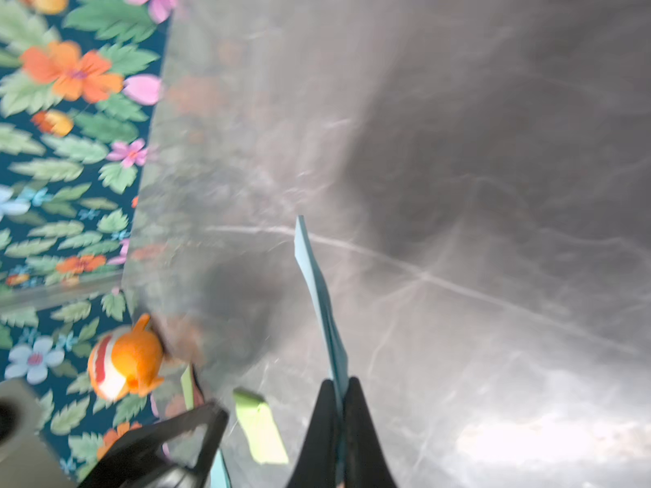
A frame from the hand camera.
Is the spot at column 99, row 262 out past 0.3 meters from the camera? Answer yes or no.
Yes.

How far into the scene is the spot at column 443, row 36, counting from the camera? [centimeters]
11.1 centimeters.

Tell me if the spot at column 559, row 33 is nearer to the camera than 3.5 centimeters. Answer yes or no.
No.

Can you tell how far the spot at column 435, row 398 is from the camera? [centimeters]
14.1 centimeters.

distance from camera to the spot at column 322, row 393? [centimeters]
8.5 centimeters.

